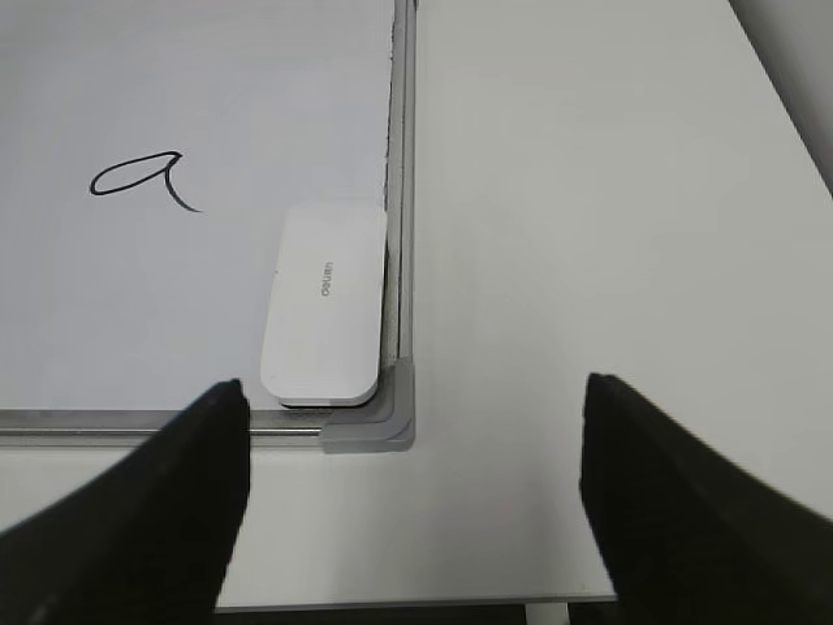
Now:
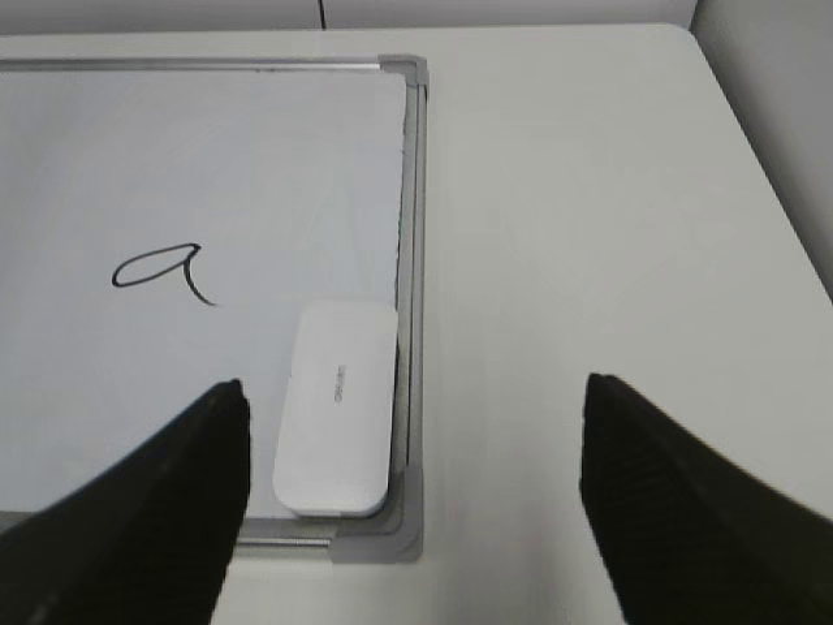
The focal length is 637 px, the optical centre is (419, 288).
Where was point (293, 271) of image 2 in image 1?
[278, 177]
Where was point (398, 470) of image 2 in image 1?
[389, 365]
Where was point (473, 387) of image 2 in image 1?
[464, 286]
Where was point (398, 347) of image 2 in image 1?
[388, 248]
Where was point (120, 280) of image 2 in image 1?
[98, 188]
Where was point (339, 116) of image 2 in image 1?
[323, 23]
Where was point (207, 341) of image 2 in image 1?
[191, 246]
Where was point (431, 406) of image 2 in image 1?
[422, 305]
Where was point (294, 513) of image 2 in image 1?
[283, 404]
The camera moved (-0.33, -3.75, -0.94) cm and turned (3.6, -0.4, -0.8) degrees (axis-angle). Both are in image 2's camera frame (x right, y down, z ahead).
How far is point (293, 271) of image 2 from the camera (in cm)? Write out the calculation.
Same point in image 1: (278, 177)
Lens distortion: small
Corrected for the turn = (278, 177) rotated by (-3.6, 0.4, 0.8) degrees = (285, 216)
Disparity in y = 216 − 271 = -55 px
Pixels from centre = 216 − 288 = -72 px
Depth = (focal length × move down − pixels from centre × move ahead) ÷ disparity = (637 × (-3.75) − (-72) × (-0.94)) ÷ (-55) = (-2388.75 − 67.68) ÷ (-55) = -2456.43 ÷ (-55) = 44.7 cm
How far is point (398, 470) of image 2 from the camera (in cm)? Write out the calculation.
Same point in image 1: (389, 365)
Lens distortion: small
Corrected for the turn = (389, 365) rotated by (-3.6, 0.4, 0.8) degrees = (392, 406)
Disparity in y = 406 − 470 = -64 px
Pixels from centre = 406 − 288 = 118 px
Depth = (focal length × move down − pixels from centre × move ahead) ÷ disparity = (637 × (-3.75) − 118 × (-0.94)) ÷ (-64) = (-2388.75 − (-110.92)) ÷ (-64) = -2277.83 ÷ (-64) = 35.6 cm
